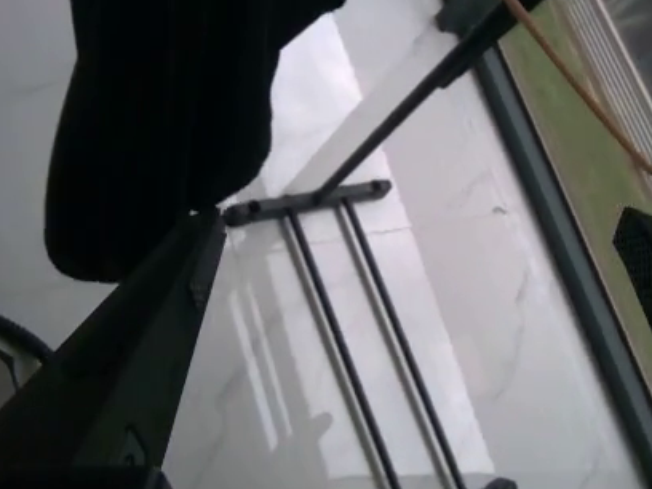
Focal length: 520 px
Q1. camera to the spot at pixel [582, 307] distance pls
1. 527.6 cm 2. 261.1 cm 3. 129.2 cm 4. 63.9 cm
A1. 3.

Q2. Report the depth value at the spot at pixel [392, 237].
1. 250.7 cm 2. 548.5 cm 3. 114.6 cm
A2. 3.

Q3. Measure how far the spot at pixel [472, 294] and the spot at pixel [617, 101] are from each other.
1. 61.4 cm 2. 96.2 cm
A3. 1.

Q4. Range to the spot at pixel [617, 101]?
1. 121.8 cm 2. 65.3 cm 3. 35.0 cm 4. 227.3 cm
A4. 1.

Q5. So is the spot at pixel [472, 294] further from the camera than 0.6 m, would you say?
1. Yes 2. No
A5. 1.

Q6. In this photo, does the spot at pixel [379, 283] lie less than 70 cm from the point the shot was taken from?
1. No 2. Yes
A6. 1.

